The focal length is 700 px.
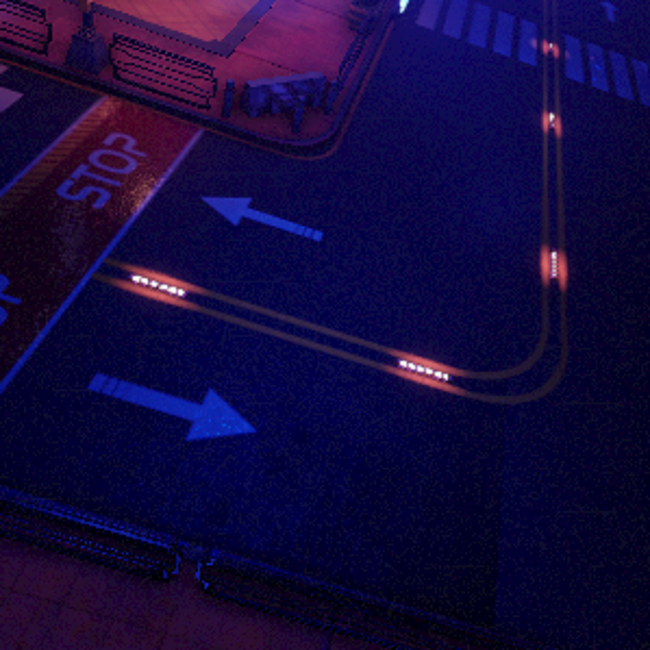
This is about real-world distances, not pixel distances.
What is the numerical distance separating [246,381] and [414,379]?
3340 millimetres

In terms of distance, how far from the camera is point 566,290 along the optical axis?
17.0 m

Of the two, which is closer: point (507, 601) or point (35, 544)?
point (35, 544)

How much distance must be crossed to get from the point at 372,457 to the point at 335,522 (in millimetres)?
1447

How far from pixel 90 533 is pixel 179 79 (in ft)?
39.2

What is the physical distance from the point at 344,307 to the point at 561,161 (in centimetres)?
1069

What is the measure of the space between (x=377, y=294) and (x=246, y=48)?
10380mm

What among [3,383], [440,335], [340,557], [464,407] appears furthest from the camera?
[440,335]

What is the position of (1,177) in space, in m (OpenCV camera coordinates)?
(-6.80, -3.23, 15.58)

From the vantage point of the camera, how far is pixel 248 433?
12546 millimetres

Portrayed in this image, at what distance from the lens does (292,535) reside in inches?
451

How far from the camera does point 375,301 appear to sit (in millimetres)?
15354

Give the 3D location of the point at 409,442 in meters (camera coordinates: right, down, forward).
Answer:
(1.65, 2.14, 13.05)

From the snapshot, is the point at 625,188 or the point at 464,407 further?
the point at 625,188

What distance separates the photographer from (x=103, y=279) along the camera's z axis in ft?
46.7

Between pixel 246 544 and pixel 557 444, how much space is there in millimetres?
6395

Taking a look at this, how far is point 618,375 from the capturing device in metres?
15.3

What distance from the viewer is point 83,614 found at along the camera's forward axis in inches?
395

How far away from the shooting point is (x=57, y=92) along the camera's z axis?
18.0 meters

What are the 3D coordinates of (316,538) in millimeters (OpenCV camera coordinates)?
(-58, 3356, 11507)

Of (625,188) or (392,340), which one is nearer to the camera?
(392,340)

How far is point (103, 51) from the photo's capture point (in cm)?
1862

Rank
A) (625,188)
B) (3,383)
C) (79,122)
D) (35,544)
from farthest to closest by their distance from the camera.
(625,188)
(79,122)
(3,383)
(35,544)
